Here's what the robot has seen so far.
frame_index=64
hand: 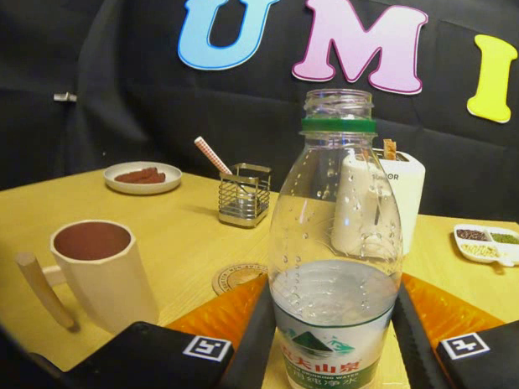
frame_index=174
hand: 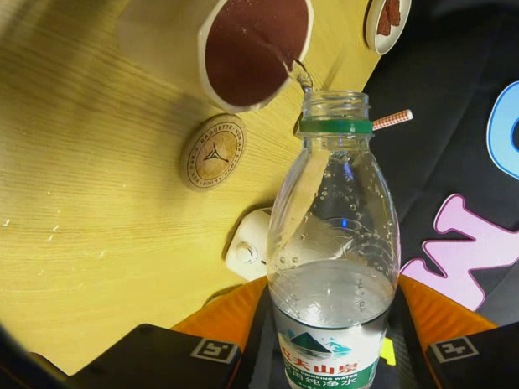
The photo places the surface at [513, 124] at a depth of forty-three centimetres.
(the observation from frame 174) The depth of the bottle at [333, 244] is ten centimetres.
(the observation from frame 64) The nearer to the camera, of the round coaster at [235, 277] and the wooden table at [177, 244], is the round coaster.
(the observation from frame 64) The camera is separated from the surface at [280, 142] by seventy-one centimetres.
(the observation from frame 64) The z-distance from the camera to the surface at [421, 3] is forty-seven centimetres.
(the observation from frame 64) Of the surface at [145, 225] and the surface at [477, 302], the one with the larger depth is the surface at [145, 225].
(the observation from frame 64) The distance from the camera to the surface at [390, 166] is thirty-two centimetres.
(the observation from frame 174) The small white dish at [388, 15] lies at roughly thirty-nine centimetres from the camera.
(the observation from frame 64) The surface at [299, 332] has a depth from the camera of eleven centimetres.
